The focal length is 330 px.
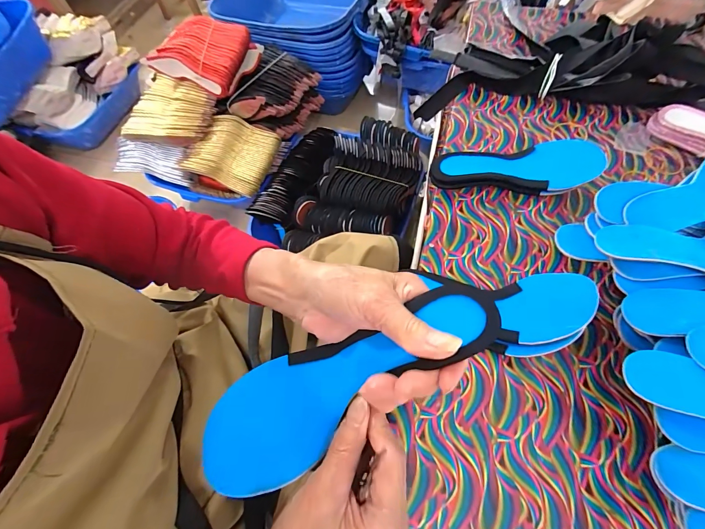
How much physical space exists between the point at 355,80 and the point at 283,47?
324 millimetres

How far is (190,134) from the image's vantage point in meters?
1.07

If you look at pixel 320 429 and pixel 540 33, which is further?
pixel 540 33

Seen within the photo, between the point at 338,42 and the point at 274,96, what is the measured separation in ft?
1.14

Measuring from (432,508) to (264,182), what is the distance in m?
1.04

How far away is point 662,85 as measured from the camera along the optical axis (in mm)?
548

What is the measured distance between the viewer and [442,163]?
47.1cm

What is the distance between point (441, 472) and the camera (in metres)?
0.33

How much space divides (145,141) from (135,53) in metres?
0.94

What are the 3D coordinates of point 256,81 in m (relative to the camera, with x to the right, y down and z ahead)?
(-0.347, -0.659, 1.171)

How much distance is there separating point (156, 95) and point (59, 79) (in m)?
0.86

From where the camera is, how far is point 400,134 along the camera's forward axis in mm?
1154

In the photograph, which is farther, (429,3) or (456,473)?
(429,3)

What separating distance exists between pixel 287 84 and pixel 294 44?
0.20 metres

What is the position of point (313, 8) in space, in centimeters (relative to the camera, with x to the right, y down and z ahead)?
(-18.6, -120.8, 153.6)

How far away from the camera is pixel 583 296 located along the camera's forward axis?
0.34m

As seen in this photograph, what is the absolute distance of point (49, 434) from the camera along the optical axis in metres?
0.15

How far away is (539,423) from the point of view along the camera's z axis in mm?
344

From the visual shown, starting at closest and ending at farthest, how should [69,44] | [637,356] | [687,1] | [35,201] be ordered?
[35,201] < [637,356] < [687,1] < [69,44]

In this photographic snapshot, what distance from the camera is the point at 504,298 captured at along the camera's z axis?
0.39 metres

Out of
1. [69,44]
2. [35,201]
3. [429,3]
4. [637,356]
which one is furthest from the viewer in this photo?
[69,44]

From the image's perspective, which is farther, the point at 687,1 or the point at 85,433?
the point at 687,1

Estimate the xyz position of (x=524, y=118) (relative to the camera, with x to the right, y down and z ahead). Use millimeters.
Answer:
(296, -250, 558)
